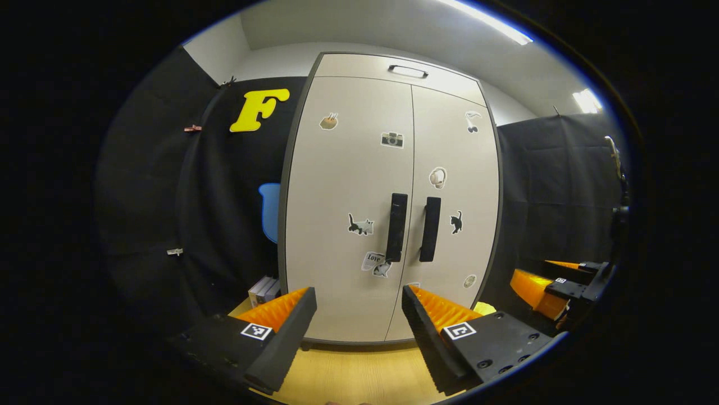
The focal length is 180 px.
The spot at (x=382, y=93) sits 36cm from the camera.
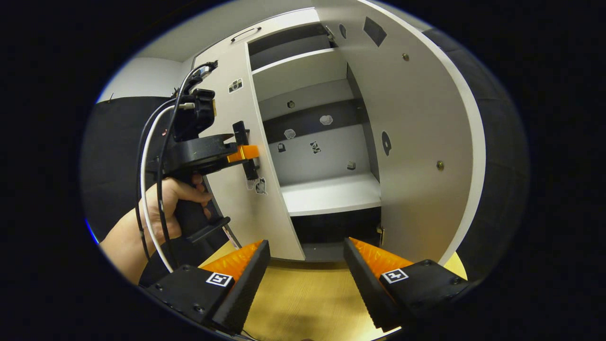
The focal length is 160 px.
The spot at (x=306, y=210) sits 37cm from the camera.
